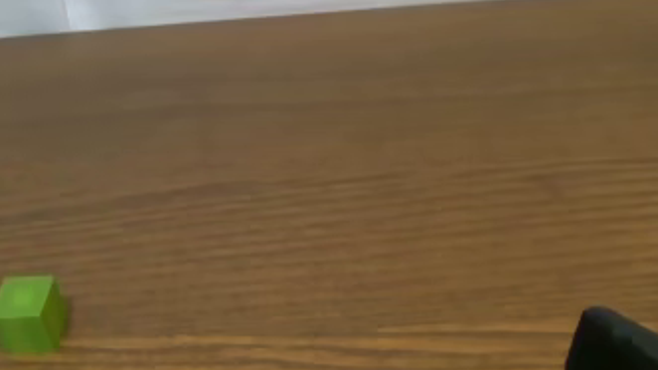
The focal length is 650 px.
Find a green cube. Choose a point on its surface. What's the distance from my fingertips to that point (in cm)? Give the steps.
Where the fingertips would meet: at (253, 333), depth ≈ 9.8 cm
Green cube: at (26, 315), depth ≈ 30.3 cm
Ahead = object depth - fingertip depth = 30.3 - 9.8 = 20.5 cm
Right of the fingertips ≈ -10.6 cm
Down from the fingertips ≈ 5.3 cm
Distance = √(ahead² + right² + down²) = √(20.5² + (-10.6)² + 5.3²) = 23.7 cm
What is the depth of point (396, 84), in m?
0.501
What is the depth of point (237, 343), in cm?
31.0
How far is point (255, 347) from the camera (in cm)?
30.7
